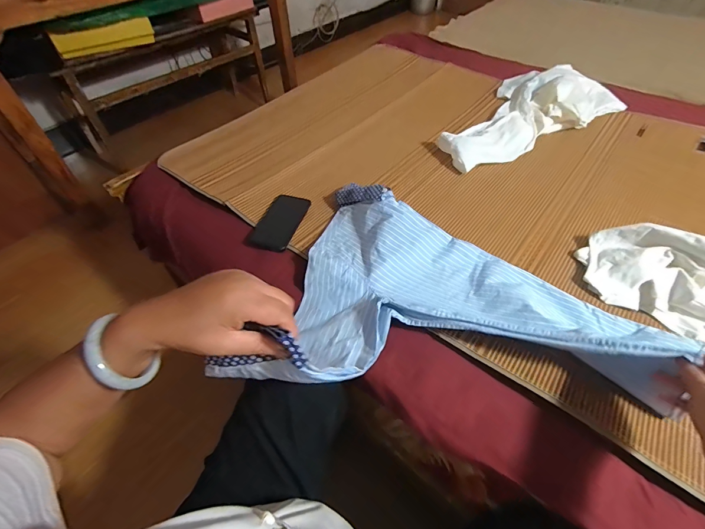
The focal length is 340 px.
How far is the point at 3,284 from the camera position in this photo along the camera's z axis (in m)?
1.30

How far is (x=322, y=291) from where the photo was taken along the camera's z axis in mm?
600

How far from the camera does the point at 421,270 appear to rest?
626 millimetres

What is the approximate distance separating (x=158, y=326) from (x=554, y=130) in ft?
3.58

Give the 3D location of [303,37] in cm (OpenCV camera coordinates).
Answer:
(-35.3, -164.3, 248.0)

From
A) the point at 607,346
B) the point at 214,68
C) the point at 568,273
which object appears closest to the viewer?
the point at 607,346

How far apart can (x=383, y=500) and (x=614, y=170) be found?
3.077 ft

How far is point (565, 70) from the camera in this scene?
1053 millimetres

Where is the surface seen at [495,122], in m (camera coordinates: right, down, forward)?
(0.398, -0.394, 0.952)

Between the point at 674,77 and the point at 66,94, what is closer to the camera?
the point at 674,77

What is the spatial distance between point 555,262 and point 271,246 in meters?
0.56

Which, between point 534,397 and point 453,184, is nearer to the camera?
point 534,397

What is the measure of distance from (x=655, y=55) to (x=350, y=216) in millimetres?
1485

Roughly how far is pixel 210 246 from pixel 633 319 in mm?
809

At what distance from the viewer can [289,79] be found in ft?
5.53

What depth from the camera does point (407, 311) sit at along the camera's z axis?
0.54 metres

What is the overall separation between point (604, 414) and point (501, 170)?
580mm

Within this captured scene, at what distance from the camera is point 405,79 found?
119.1cm

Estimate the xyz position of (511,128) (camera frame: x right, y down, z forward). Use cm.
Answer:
(42.9, -36.7, 92.4)

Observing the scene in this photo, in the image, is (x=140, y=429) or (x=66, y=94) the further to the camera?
(x=66, y=94)

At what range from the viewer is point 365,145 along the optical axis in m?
0.92

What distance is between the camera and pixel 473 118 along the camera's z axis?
1.04 metres

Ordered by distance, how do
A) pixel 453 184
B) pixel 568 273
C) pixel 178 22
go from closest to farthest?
1. pixel 568 273
2. pixel 453 184
3. pixel 178 22
